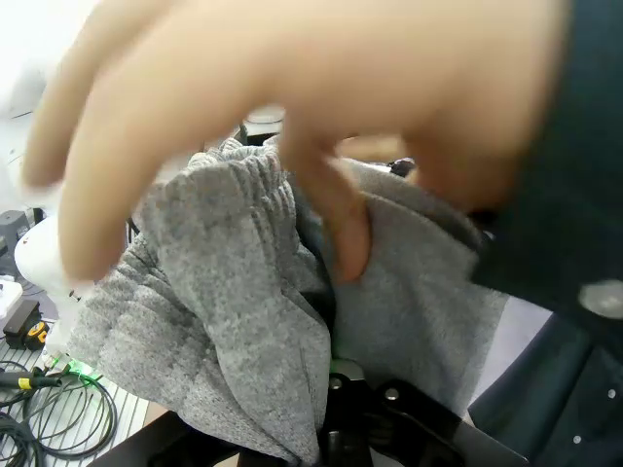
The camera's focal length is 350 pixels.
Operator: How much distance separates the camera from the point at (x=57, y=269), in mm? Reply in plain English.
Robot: The depth of the point at (x=57, y=269) is 539 millimeters.
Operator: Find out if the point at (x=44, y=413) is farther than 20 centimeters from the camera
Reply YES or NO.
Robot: YES
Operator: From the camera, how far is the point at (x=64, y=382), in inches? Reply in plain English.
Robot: The z-distance from the camera to the point at (x=64, y=382) is 23.5 inches.
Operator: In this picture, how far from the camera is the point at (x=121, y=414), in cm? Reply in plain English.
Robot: The point at (x=121, y=414) has a depth from the camera of 61.9 centimeters.
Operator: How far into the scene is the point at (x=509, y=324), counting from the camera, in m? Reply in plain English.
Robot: From where the picture was taken, the point at (x=509, y=324) is about 2.227 meters away.
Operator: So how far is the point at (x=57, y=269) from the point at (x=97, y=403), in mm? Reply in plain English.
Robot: From the point at (x=57, y=269) to the point at (x=97, y=403) it is 314 millimeters.
